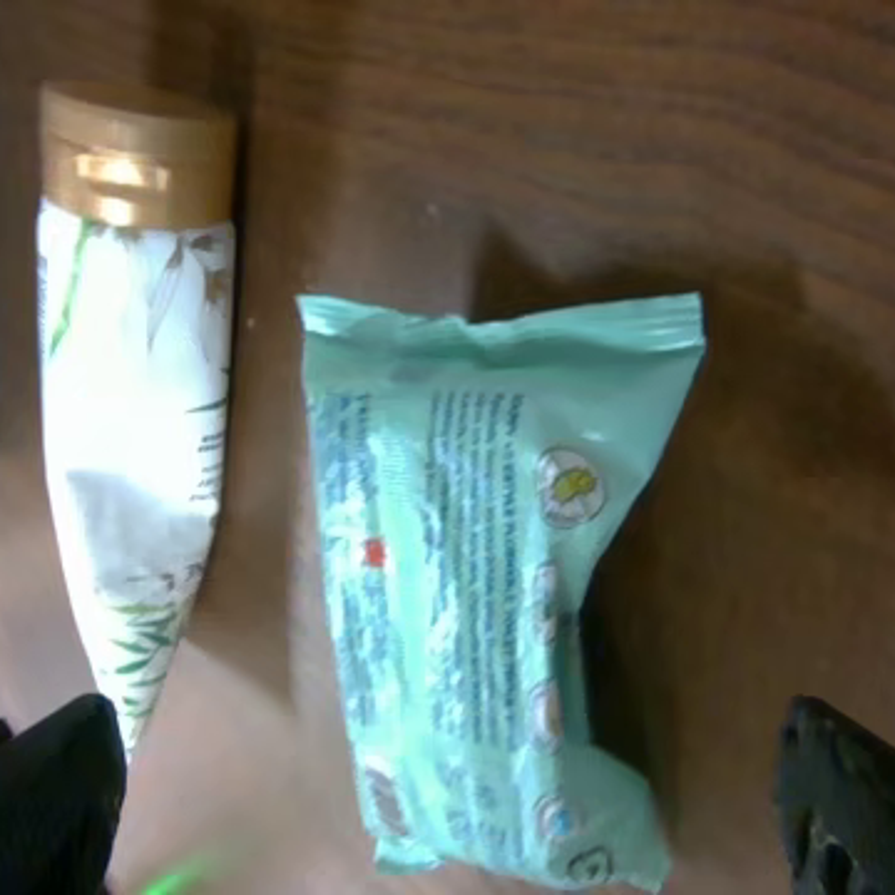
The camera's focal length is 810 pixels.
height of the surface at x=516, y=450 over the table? ~3.1 cm
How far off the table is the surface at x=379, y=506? ~3.7 cm
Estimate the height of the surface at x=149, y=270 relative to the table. ~3.0 cm
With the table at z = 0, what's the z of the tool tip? ~6.8 cm
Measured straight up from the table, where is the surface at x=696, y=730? ~0.0 cm
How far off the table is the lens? ~12.4 cm
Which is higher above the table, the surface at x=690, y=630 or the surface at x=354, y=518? the surface at x=354, y=518
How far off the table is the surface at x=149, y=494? ~2.5 cm
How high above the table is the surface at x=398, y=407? ~3.4 cm
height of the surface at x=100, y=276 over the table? ~4.1 cm
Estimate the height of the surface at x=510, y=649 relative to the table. ~3.4 cm
